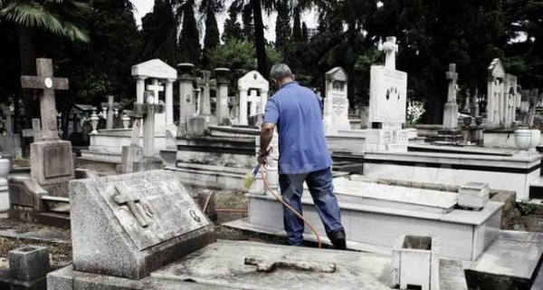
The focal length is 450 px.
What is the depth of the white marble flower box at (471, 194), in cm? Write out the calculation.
Edge pixels: (457, 196), (489, 196)
True span ≈ 33.6 cm
Span in pixels = 489 - 457 = 32 px
Distance from the camera = focal length × true span / span in pixels = 450 × 33.6 / 32 = 472.5 cm
